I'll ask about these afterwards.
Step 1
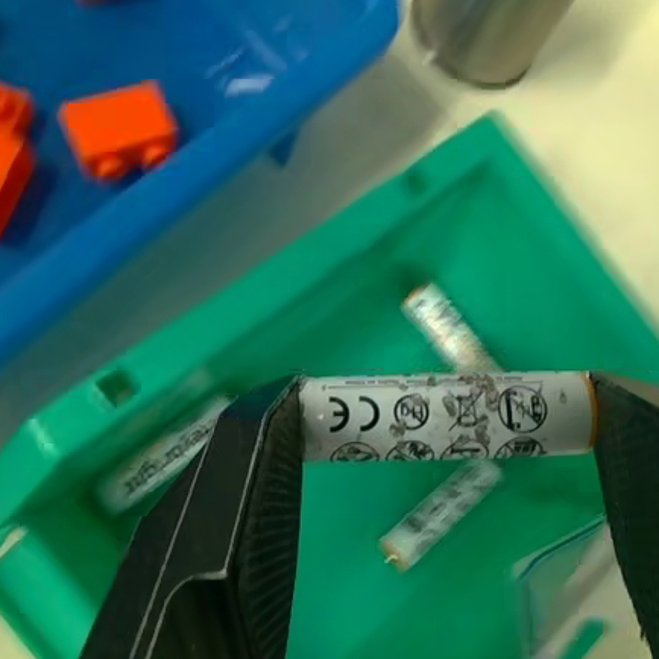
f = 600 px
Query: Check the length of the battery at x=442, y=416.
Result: 4.8 cm
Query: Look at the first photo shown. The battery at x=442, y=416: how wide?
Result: 1.4 cm
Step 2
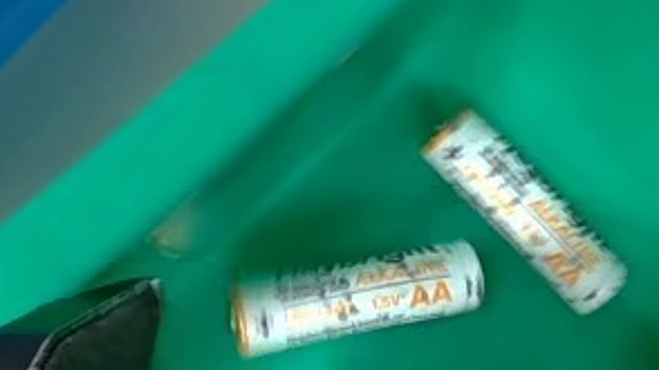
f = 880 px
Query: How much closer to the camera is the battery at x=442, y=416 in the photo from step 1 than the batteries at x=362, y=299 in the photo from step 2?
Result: 9.2 cm
